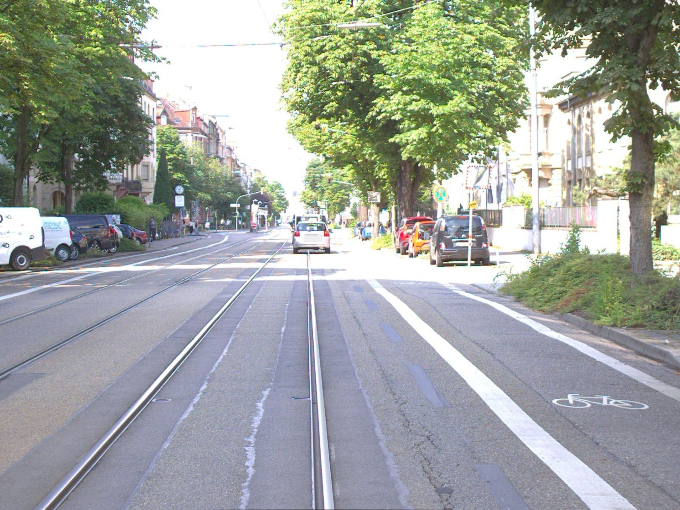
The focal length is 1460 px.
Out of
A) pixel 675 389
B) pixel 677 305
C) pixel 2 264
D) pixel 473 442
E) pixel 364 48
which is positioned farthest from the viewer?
pixel 364 48

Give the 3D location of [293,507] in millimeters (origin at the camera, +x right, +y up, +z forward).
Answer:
(-251, -1363, 7905)

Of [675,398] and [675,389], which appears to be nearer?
[675,398]

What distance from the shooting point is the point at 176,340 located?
19046 mm

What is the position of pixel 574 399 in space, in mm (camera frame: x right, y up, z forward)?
(2159, -1316, 13424)

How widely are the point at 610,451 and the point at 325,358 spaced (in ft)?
24.2

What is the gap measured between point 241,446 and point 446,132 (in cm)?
4602

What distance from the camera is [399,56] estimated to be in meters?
66.6

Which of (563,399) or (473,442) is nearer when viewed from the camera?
(473,442)

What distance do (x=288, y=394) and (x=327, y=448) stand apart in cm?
317

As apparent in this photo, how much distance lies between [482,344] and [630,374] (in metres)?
3.44

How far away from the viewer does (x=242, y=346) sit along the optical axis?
18.6 metres

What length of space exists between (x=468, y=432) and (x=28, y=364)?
6.66 metres

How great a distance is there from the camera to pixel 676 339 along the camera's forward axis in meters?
19.3

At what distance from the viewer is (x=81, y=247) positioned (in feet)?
181

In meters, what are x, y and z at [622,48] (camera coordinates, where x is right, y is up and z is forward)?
(4.46, 3.23, 23.03)

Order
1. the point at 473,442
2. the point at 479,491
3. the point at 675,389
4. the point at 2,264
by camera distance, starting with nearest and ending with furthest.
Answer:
the point at 479,491 < the point at 473,442 < the point at 675,389 < the point at 2,264

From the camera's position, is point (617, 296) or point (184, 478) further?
point (617, 296)

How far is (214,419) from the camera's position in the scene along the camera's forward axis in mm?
11583

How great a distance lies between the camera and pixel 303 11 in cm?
7143

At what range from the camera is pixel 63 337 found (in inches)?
777

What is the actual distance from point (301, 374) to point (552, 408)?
125 inches

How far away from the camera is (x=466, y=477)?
898 cm
